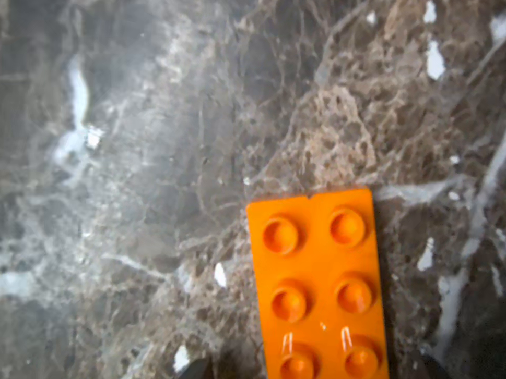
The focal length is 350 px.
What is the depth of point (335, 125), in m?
0.096
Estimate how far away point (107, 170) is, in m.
0.098
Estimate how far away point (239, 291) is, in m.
0.100
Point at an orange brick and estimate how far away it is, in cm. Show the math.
Location: (313, 236)
Opposite edges: (262, 330), (382, 316)
Size in pixels = √((382 − 262)² + (330 − 316)²) = 121 px
True size ≈ 3.1 cm
Distance from the camera = focal length × true size / size in pixels = 350 × 3.1 / 121 = 9.0 cm
